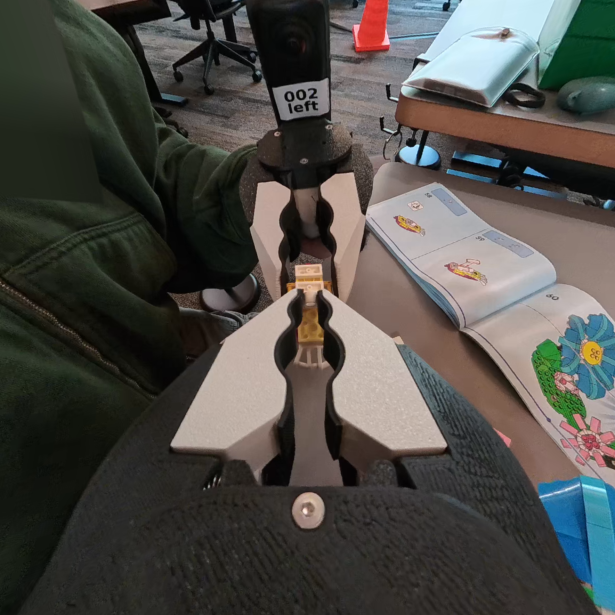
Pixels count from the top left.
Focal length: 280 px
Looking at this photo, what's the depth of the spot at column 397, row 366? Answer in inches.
3.4in.
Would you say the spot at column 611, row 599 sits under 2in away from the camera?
No.
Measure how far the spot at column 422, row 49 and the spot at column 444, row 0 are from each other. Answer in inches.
52.0in.
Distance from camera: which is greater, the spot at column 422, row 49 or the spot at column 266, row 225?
The spot at column 422, row 49.
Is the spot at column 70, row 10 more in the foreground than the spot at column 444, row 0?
Yes.
